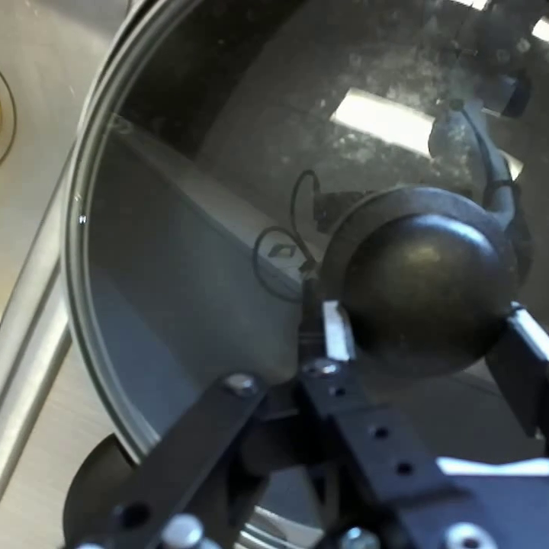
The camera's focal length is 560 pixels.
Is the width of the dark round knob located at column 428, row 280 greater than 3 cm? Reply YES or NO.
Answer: YES.
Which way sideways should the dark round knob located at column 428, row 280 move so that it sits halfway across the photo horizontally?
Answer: Left.
